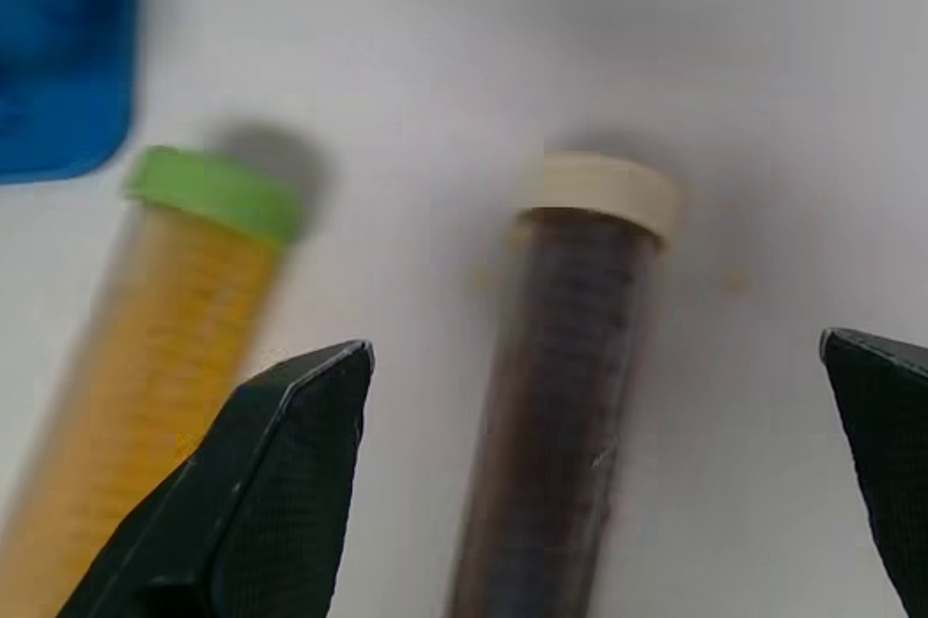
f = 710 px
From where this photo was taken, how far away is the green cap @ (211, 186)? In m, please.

0.146 m.

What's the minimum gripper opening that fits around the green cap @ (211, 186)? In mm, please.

13 mm.

